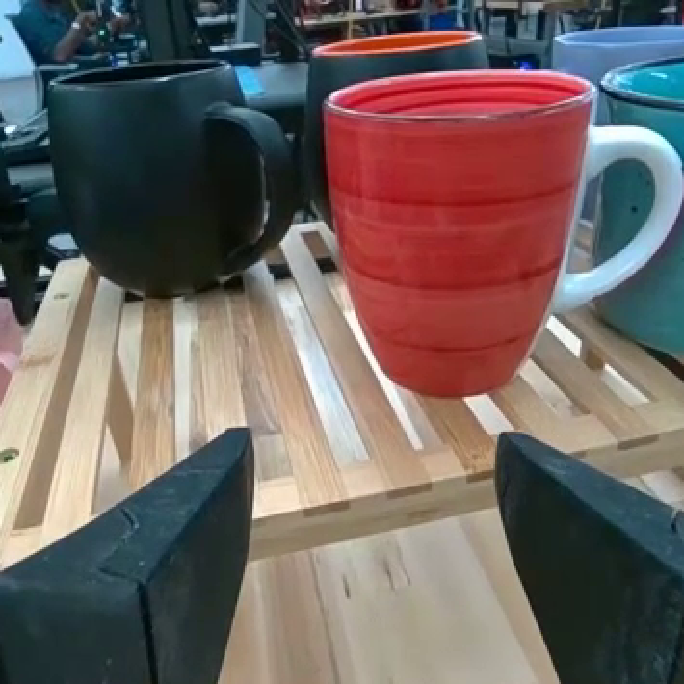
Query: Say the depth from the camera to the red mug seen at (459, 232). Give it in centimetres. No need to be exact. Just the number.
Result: 19
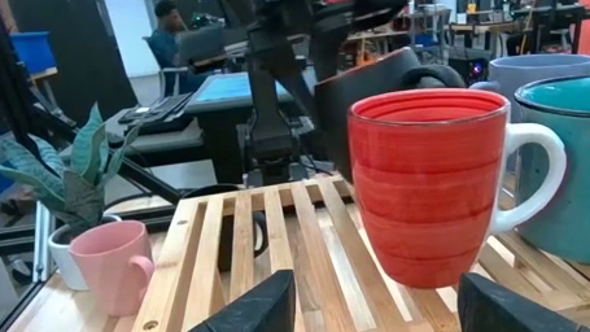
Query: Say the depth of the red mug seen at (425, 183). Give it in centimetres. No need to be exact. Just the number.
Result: 22
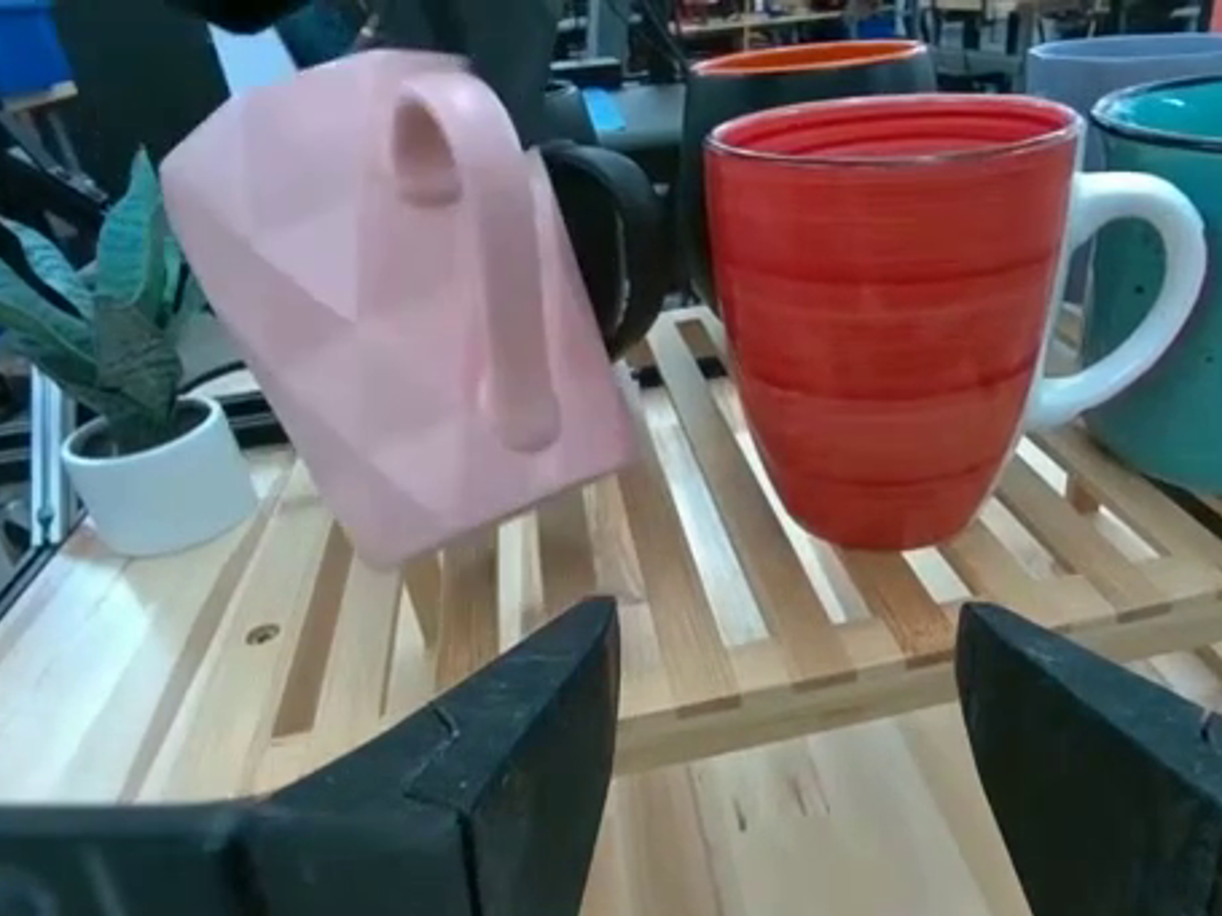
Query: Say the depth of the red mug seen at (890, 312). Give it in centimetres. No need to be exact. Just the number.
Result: 19
